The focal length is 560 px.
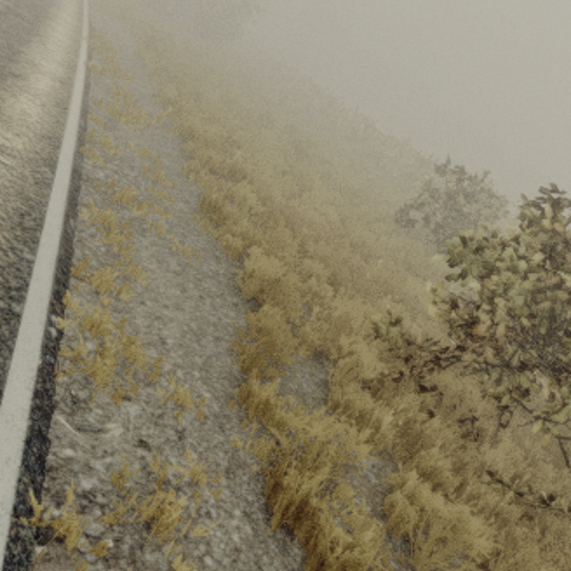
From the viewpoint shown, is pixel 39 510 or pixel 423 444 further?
pixel 423 444

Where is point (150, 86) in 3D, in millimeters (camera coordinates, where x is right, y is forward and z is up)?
(-3563, 13782, 5282)

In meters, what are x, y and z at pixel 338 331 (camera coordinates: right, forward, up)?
(0.56, 6.40, -0.44)

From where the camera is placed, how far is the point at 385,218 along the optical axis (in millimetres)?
12685

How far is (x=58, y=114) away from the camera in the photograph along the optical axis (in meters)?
7.56

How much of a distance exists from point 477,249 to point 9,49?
324 inches

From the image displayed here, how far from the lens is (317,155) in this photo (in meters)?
16.9

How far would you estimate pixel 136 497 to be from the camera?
3.45 meters

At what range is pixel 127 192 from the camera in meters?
6.56

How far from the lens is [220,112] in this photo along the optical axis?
43.7ft

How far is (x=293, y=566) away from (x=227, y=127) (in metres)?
11.4

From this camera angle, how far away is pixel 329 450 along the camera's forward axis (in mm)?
4041

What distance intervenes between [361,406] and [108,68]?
1102 cm

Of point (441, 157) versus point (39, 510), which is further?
point (441, 157)

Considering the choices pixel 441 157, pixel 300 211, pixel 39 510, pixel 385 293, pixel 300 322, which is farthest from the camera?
pixel 441 157

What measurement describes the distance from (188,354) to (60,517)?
6.88 ft

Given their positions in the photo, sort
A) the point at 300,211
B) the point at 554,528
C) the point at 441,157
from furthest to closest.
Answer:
1. the point at 441,157
2. the point at 300,211
3. the point at 554,528

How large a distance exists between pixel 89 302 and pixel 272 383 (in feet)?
5.40

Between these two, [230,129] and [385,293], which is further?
[230,129]

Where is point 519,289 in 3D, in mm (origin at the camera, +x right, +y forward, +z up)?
(2275, 5798, 21)

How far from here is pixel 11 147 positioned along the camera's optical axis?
576 centimetres

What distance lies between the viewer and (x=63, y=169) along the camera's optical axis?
6.13 metres

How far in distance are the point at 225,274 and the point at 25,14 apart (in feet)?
32.2
